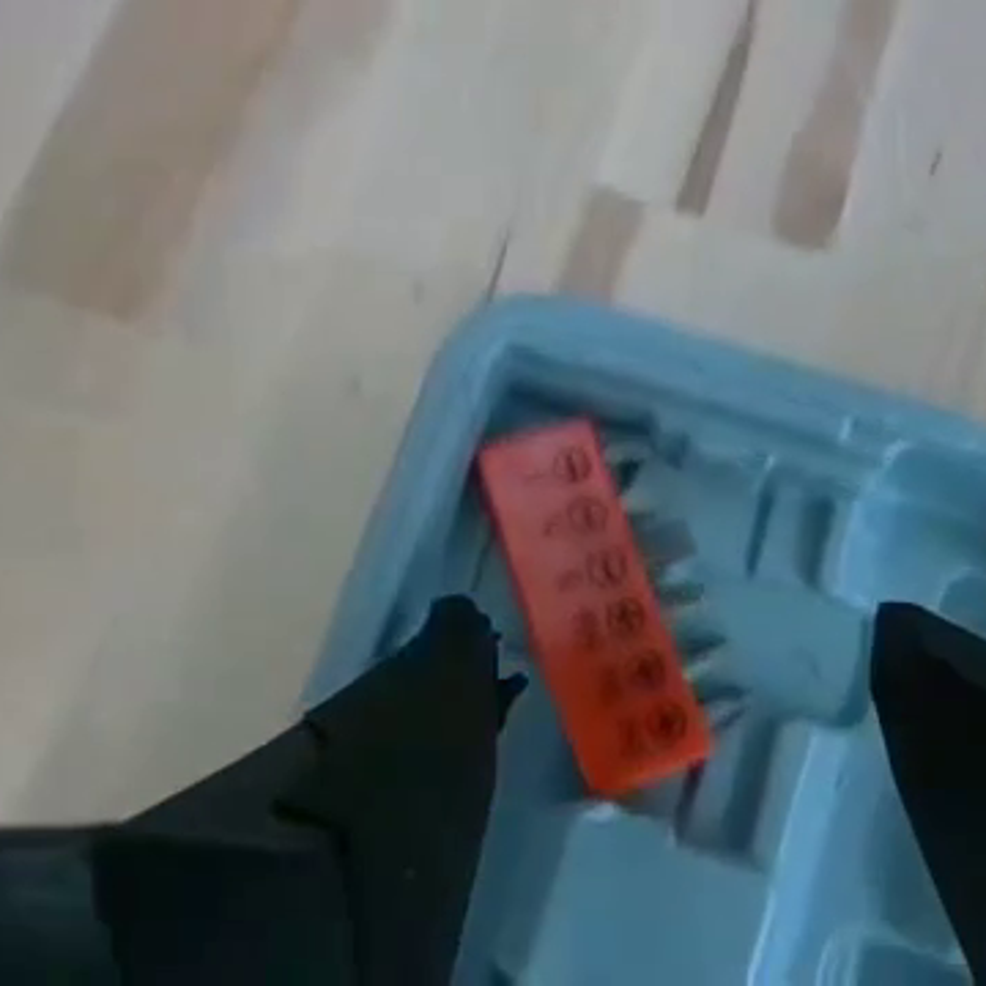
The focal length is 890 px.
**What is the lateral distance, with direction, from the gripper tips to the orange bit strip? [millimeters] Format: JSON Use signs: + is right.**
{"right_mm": -14}

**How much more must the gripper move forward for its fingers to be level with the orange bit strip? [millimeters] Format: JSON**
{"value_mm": 14}

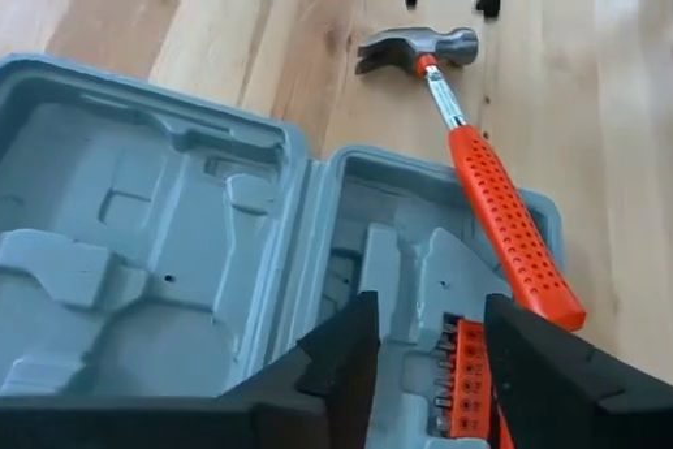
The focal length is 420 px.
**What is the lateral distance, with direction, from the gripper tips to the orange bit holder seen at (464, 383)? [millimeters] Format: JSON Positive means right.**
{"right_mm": 20}

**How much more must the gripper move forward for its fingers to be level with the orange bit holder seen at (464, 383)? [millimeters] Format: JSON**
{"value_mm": 48}

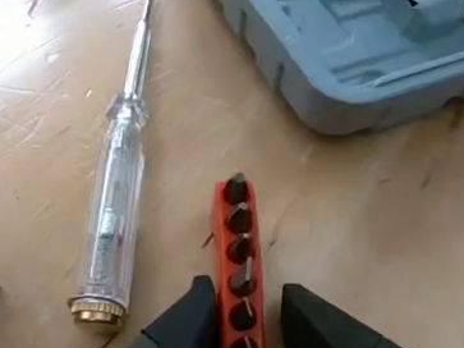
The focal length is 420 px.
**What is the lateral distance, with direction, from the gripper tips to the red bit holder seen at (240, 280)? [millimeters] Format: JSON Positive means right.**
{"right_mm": -2}

